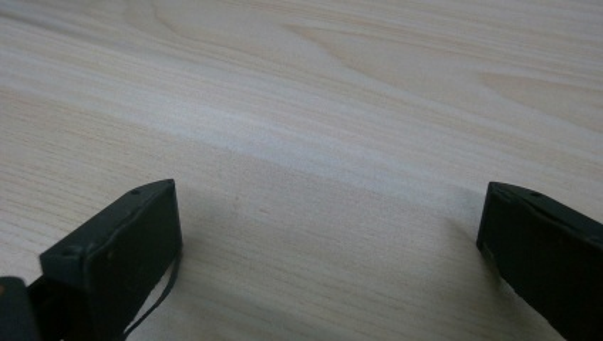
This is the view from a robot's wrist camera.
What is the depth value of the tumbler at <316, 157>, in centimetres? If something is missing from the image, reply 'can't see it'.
can't see it
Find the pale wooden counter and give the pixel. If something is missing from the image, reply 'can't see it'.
<320, 107>
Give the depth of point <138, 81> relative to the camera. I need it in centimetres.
Estimated at 12.9 cm.
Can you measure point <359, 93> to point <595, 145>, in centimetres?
That's roughly 9.0 cm.
